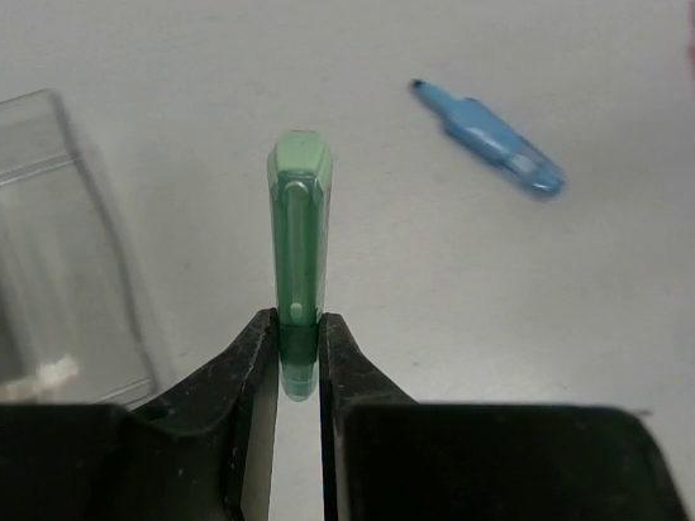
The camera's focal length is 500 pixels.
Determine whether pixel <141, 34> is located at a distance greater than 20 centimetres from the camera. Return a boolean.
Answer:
true
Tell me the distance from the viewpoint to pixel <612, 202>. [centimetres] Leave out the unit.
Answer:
33.7
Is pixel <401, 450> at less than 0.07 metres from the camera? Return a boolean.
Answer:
true
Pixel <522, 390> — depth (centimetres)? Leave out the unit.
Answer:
31.0
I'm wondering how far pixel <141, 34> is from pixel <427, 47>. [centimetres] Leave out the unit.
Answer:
18.7
